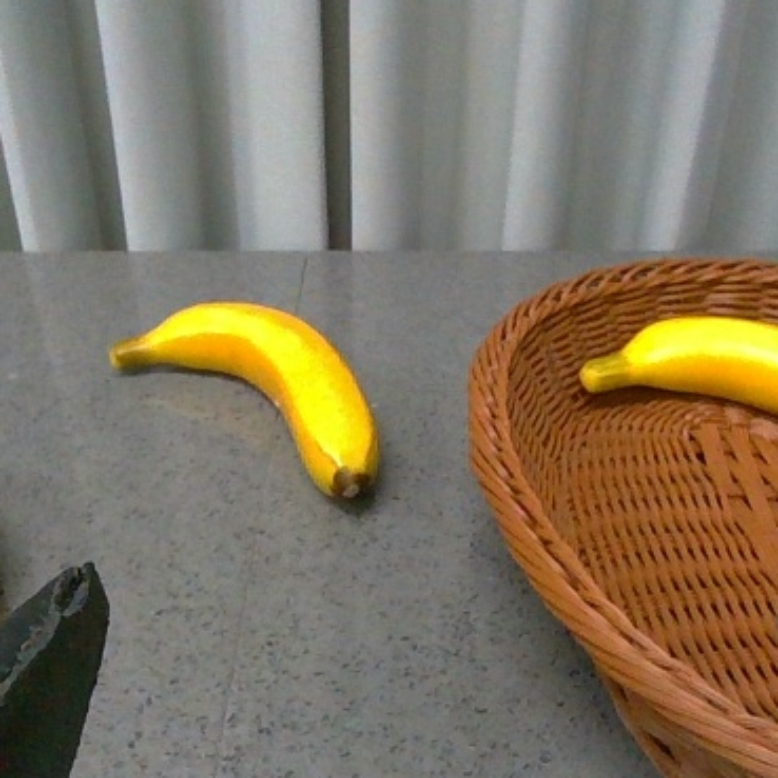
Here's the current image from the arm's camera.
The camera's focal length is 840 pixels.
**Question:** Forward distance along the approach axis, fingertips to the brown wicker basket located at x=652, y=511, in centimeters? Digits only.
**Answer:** 19.5

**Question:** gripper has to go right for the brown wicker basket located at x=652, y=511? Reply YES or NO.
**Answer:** YES.

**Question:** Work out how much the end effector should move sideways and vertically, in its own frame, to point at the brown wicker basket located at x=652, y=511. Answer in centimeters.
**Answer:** 11.3 right, 14.2 down

